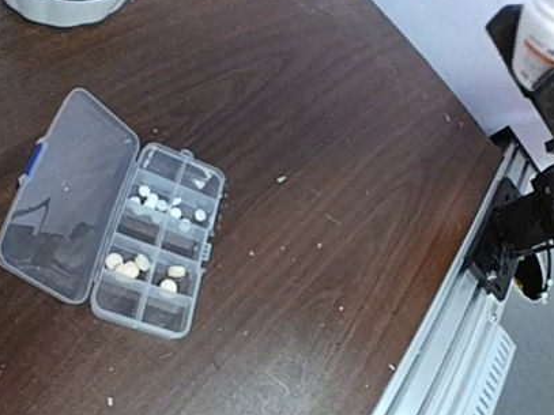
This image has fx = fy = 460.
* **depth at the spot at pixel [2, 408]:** 21.5 cm
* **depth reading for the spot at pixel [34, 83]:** 31.1 cm
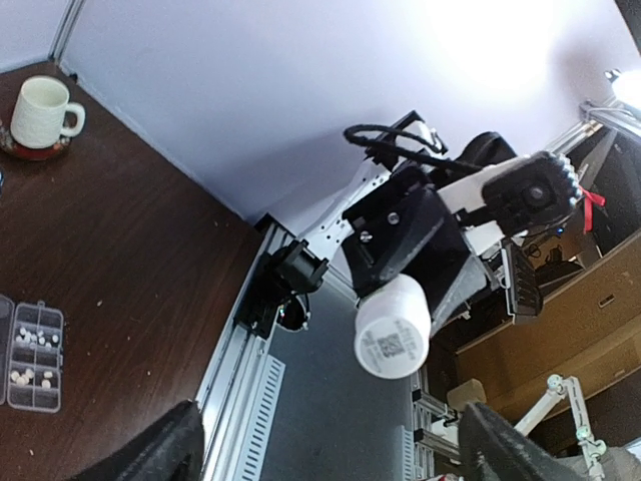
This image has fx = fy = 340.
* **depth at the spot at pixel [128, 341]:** 39.2 cm
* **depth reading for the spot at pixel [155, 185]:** 58.8 cm
